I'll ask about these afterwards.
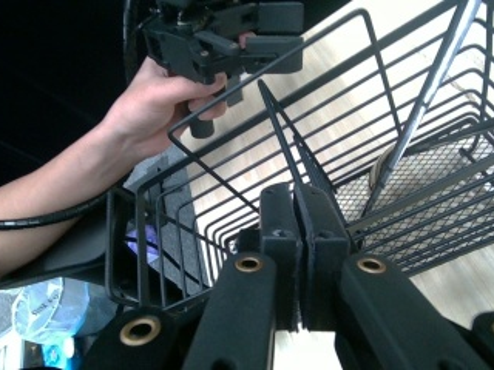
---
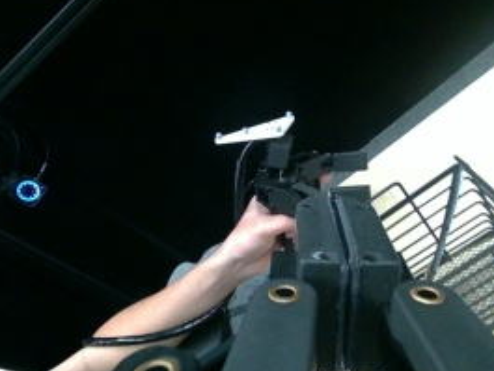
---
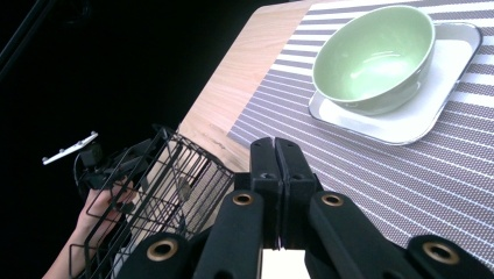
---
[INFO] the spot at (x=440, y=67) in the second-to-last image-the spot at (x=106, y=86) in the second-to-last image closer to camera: The spot at (x=106, y=86) in the second-to-last image
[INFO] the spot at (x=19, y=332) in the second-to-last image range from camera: 110.8 centimetres
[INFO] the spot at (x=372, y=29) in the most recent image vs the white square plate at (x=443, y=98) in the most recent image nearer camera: The white square plate at (x=443, y=98) in the most recent image
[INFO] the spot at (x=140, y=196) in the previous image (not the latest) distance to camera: 134.4 centimetres
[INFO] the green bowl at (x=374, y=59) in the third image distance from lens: 31.2 centimetres
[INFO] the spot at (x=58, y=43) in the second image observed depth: 92.1 centimetres
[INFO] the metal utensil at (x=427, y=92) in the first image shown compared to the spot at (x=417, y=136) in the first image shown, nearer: The metal utensil at (x=427, y=92) in the first image shown
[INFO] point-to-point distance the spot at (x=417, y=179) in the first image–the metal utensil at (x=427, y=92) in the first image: 9.9 centimetres
